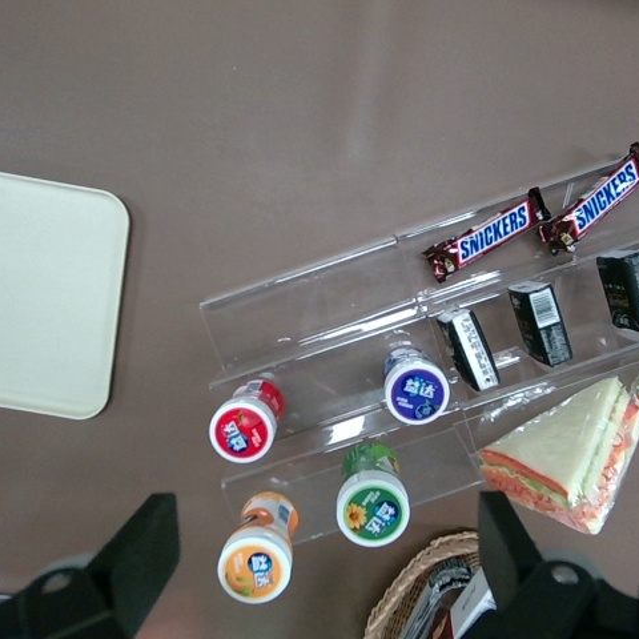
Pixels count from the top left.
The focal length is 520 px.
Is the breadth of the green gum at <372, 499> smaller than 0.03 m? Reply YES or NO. NO
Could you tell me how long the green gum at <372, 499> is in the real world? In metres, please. 0.089
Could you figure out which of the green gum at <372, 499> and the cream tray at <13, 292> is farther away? cream tray
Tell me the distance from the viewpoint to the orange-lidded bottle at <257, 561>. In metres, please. 0.382
